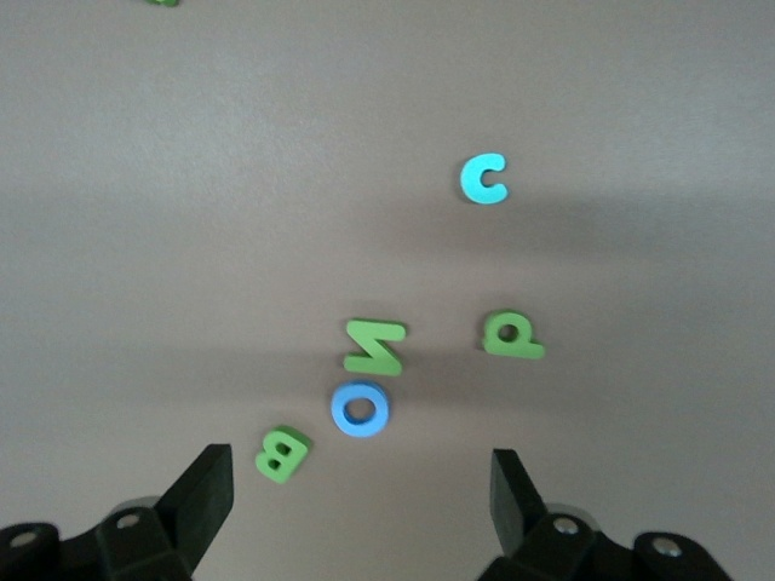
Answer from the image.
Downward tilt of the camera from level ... 77°
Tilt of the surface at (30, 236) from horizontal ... 0°
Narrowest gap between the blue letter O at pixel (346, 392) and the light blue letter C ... 0.11 m
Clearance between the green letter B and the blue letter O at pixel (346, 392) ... 0.02 m
